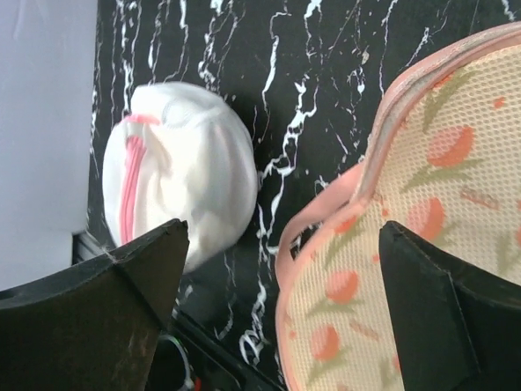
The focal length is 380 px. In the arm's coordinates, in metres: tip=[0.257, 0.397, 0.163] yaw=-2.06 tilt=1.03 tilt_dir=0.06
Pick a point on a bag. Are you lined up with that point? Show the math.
Bag: pixel (516, 165)
Going straight down, the gripper lands at: (407, 204)
Offset right in the image ≈ 0.060 m
Offset up in the image ≈ 0.023 m
Image right, in the arm's axes = (cos(yaw), sin(yaw)) = (cos(-2.06), sin(-2.06)) = (-0.470, -0.883)
Image up, in the arm's axes = (-sin(yaw), cos(yaw)) = (0.883, -0.470)
Move = offset right · image right + offset up · image up = 0.060 · (-0.470, -0.883) + 0.023 · (0.883, -0.470) = (-0.008, -0.064) m
Goal = tip + move = (0.257, 0.397) + (-0.008, -0.064) = (0.249, 0.333) m
Length of the move = √((-0.008)² + (-0.064)²) = 0.064 m
Lined up (within 0.02 m)? 0.064 ≥ 0.02, so no
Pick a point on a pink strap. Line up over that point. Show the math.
Pink strap: pixel (332, 197)
Going straight down, the gripper lands at: (407, 204)
Offset right in the image ≈ -0.068 m
Offset up in the image ≈ -0.001 m
Image right, in the arm's axes = (cos(yaw), sin(yaw)) = (cos(-2.06), sin(-2.06)) = (-0.470, -0.883)
Image up, in the arm's axes = (-sin(yaw), cos(yaw)) = (0.883, -0.470)
Move = offset right · image right + offset up · image up = -0.068 · (-0.470, -0.883) + (-0.001) · (0.883, -0.470) = (0.031, 0.061) m
Goal = tip + move = (0.257, 0.397) + (0.031, 0.061) = (0.288, 0.458) m
Length of the move = √(0.031² + 0.061²) = 0.068 m
Lined up before moving (within 0.02 m)? 0.068 ≥ 0.02, so no
